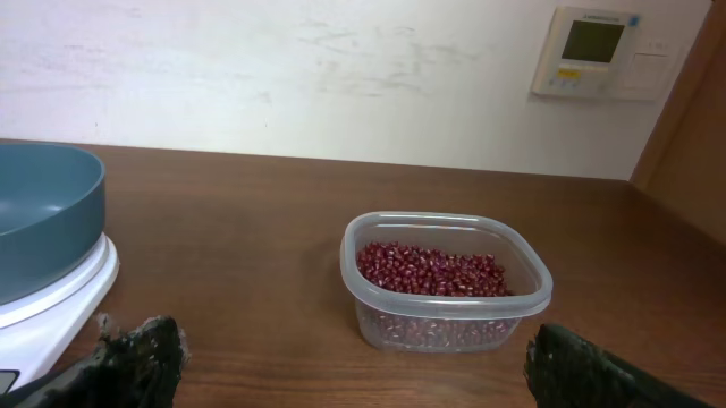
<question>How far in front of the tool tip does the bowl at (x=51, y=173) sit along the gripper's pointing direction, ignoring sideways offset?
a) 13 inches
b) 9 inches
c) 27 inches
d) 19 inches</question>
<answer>b</answer>
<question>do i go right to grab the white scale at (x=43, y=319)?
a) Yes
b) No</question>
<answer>b</answer>
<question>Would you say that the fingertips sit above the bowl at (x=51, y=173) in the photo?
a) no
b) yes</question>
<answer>a</answer>
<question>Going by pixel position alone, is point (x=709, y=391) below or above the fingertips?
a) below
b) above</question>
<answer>a</answer>
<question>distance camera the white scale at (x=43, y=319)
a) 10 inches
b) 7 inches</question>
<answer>a</answer>
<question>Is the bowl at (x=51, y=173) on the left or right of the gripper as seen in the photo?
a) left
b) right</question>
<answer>a</answer>
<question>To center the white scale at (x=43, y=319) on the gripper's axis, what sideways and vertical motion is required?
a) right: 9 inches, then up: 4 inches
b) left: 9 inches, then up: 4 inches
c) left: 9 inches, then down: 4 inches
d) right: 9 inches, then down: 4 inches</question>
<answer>c</answer>
